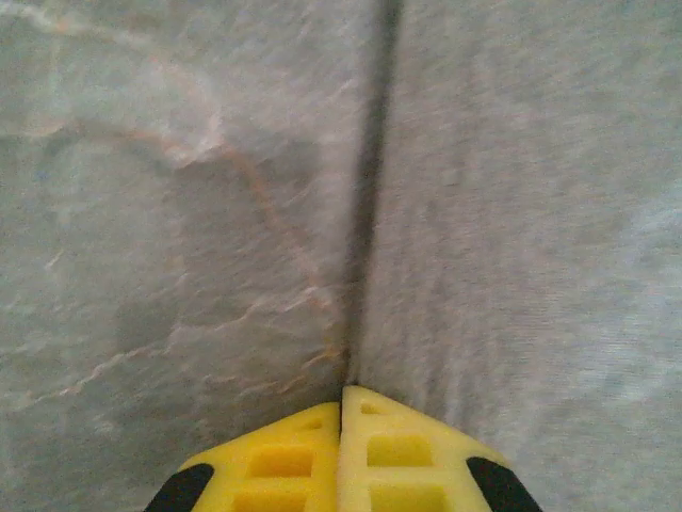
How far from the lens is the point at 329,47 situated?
8.3cm

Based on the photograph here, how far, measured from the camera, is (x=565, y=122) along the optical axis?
3.80 inches

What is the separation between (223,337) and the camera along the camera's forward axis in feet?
0.286

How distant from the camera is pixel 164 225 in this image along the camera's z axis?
3.21 inches

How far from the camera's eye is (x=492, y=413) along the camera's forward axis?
10.4cm

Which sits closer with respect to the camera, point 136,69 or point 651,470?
point 136,69

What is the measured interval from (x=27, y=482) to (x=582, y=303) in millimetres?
130

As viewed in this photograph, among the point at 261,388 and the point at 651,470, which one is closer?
the point at 261,388

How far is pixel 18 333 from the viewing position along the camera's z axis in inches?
3.10

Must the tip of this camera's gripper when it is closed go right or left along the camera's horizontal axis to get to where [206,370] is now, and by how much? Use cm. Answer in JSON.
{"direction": "left", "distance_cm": 2.8}

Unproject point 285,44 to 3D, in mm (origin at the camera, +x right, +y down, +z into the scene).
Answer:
(-10, -42, 81)

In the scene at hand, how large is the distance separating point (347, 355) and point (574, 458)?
0.071m

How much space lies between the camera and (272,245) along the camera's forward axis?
0.087 m

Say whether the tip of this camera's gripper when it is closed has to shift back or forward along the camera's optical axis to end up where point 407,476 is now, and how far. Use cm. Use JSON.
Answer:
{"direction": "back", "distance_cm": 3.4}

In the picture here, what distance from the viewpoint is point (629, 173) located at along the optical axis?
0.102 metres

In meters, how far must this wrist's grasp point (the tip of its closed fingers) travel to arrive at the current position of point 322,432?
0.021

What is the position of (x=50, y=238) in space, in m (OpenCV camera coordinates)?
(-0.053, -0.003, 0.078)

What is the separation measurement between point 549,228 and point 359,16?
0.064 m

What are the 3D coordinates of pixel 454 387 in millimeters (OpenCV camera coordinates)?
(29, 31, 100)

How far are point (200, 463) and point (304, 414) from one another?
0.073 ft

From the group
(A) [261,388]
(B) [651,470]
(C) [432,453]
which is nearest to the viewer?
(C) [432,453]

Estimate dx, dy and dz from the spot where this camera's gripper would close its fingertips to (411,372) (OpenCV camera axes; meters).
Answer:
(0.017, -0.008, 0.004)

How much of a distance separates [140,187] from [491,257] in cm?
7.7

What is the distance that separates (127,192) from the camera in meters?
0.079

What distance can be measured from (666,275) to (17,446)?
156mm

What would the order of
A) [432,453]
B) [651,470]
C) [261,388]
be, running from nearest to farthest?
1. [432,453]
2. [261,388]
3. [651,470]

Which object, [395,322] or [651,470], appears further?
[651,470]
